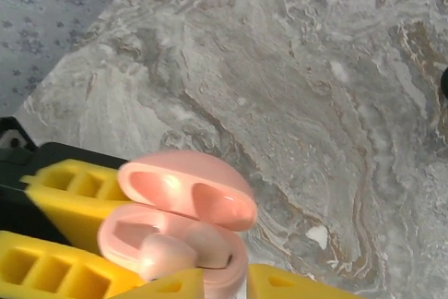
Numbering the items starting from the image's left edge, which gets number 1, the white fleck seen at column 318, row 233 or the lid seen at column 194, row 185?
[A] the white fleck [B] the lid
[B] the lid
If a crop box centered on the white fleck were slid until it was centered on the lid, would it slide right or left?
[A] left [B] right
[A] left
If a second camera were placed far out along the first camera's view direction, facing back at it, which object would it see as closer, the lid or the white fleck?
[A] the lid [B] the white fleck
[B] the white fleck
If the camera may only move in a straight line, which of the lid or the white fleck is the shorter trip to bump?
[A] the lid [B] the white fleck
[A] the lid
